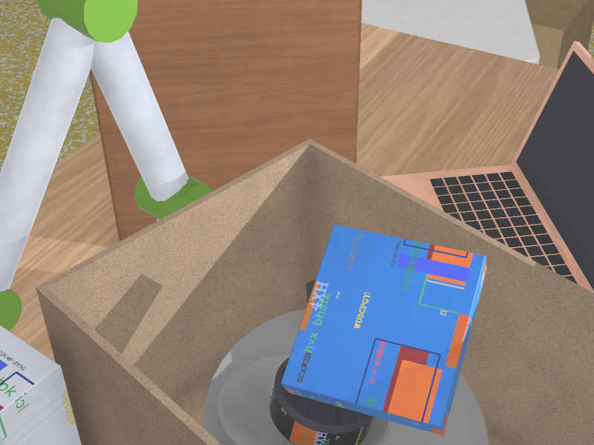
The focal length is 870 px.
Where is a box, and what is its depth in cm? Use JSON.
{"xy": [387, 328], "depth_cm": 65.7}
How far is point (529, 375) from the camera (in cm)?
75.0
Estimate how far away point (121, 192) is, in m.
1.004
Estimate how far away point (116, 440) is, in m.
0.701
